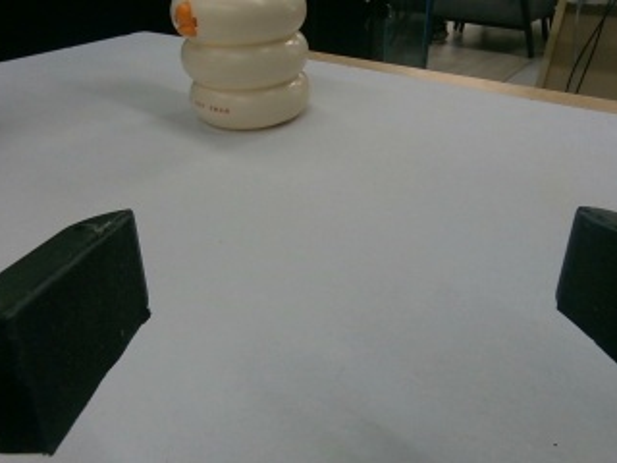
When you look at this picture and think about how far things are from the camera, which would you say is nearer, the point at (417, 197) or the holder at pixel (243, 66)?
point at (417, 197)
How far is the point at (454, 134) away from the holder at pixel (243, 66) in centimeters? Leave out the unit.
16.7
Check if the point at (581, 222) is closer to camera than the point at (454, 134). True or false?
True
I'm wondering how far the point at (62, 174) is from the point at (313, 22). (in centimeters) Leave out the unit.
124.3
